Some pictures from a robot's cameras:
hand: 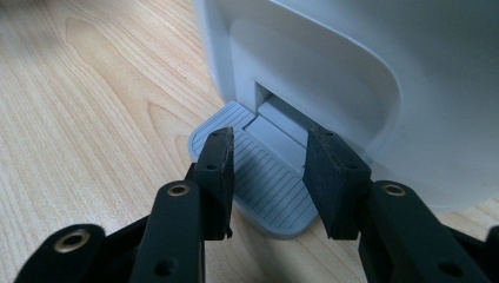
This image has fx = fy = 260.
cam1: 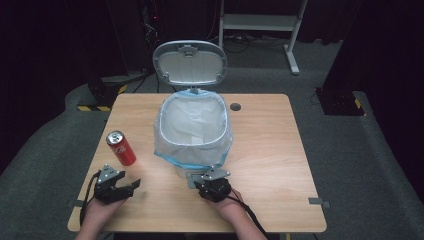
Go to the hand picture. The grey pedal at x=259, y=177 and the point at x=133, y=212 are 5.9 cm apart.
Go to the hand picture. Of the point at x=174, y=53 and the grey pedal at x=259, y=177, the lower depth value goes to the grey pedal at x=259, y=177.
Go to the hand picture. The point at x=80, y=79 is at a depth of 16.2 cm.
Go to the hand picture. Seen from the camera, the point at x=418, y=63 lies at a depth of 5.1 cm.
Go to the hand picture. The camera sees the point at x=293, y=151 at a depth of 10.8 cm.
